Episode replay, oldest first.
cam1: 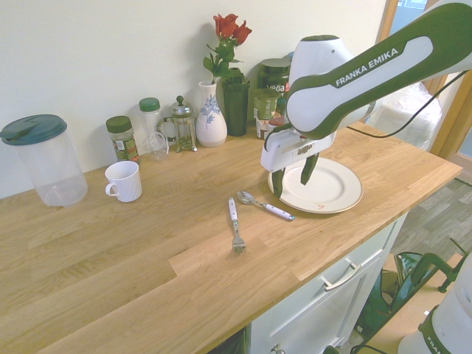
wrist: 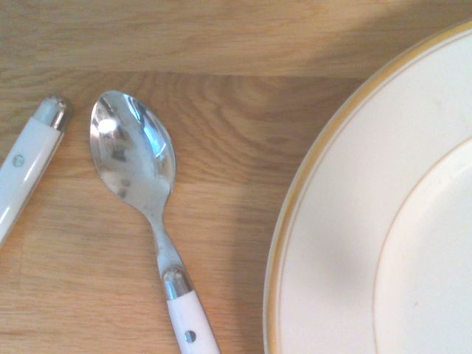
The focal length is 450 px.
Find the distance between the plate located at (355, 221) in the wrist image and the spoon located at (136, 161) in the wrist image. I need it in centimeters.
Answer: 9.7 cm.
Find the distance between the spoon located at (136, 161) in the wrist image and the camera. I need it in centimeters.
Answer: 19.9 cm.
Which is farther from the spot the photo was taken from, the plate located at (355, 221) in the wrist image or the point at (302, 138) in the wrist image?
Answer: The point at (302, 138) in the wrist image.
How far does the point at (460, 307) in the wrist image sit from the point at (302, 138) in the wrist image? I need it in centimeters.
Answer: 9.9 cm.
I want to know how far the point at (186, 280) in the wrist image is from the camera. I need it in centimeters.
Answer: 19.8 cm.
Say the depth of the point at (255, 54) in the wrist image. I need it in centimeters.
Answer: 21.3 cm.
